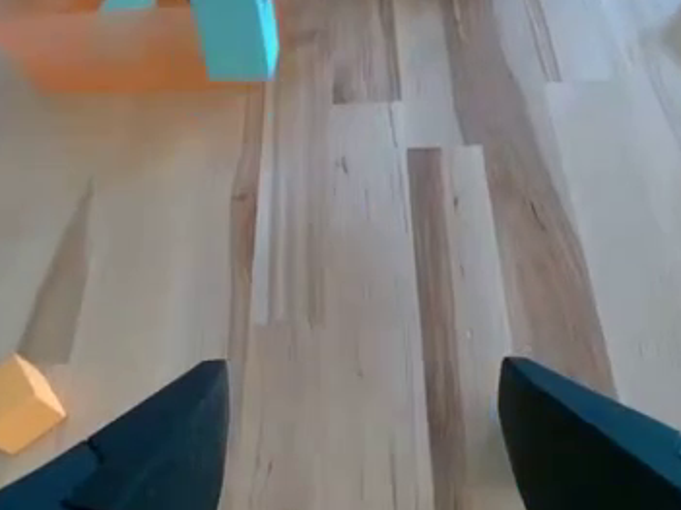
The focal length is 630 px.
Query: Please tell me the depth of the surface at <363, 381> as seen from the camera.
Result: 30.5 cm.
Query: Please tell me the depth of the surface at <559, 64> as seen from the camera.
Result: 41.1 cm.
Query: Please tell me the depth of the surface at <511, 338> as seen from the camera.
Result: 31.3 cm.
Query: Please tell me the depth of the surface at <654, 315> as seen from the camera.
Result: 31.5 cm.
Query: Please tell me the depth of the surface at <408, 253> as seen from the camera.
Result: 34.2 cm.
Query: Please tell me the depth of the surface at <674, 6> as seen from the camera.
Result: 43.3 cm.
